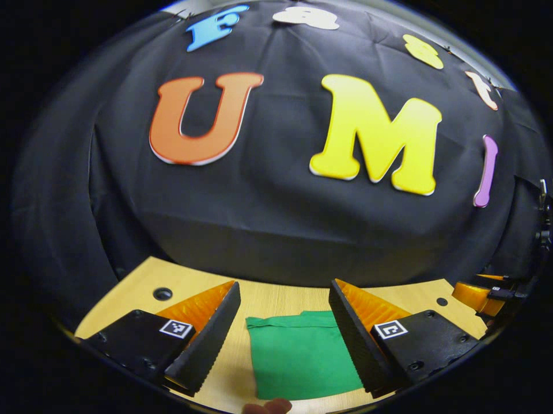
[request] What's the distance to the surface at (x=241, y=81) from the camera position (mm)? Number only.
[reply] 334
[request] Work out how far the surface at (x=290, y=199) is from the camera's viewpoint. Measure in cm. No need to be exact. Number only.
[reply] 40
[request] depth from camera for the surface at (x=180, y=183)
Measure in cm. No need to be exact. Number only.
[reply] 41
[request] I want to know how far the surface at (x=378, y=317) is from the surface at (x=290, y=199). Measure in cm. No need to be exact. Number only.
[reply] 34
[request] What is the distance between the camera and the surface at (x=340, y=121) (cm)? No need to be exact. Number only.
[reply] 34
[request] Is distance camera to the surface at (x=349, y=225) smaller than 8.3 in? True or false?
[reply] False
